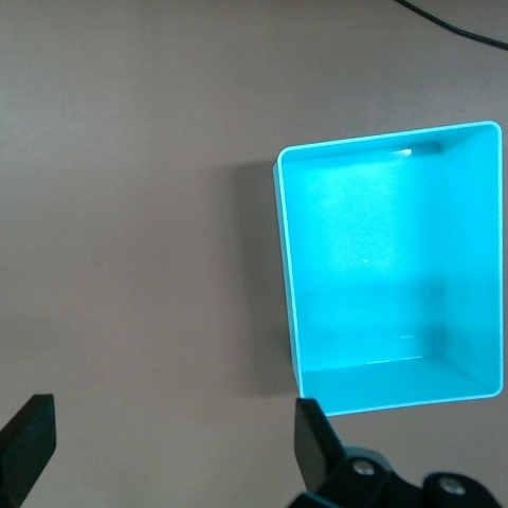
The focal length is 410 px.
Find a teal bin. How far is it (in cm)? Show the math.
Location: (288, 265)
Edge pixels: (285, 281), (503, 259)
Size in pixels = √((503 - 285)² + (281 - 259)²) = 219 px
Real size ≈ 25.5 cm
Distance = focal length · real size / size in pixels = 410 · 25.5 / 219 = 47.7 cm
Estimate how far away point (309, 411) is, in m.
0.134
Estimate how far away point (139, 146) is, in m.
0.540
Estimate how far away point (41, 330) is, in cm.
58.3
